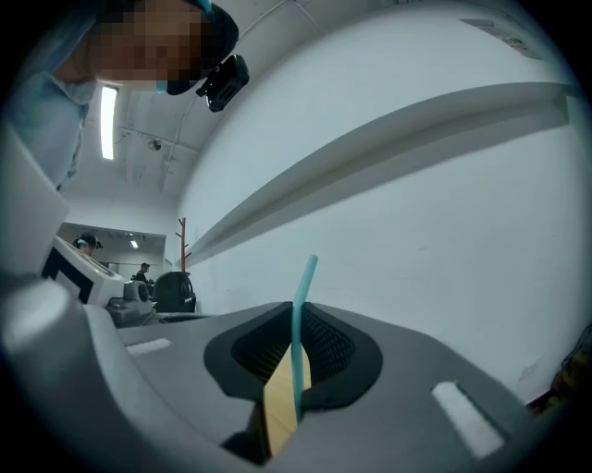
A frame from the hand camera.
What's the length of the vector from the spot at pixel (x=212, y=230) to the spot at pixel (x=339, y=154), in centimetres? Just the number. 100.6
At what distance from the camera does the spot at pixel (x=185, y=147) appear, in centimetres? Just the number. 162.6
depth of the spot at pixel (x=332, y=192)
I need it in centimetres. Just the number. 55.6
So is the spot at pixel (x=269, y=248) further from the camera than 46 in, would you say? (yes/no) No.
